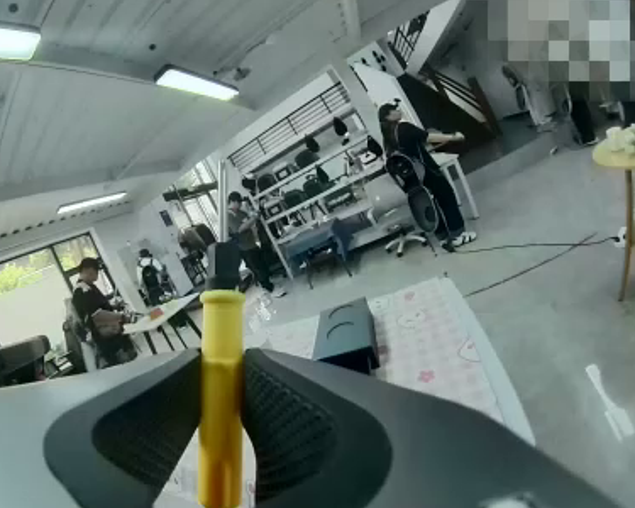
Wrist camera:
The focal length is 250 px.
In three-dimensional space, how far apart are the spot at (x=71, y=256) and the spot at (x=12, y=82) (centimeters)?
424.5 cm
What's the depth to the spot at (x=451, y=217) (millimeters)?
2648 mm
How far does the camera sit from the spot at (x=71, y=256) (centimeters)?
351.2 cm
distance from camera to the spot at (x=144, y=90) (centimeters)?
180.0 cm
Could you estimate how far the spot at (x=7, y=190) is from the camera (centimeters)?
133.5 cm
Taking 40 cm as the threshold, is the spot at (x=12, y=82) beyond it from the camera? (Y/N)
Y
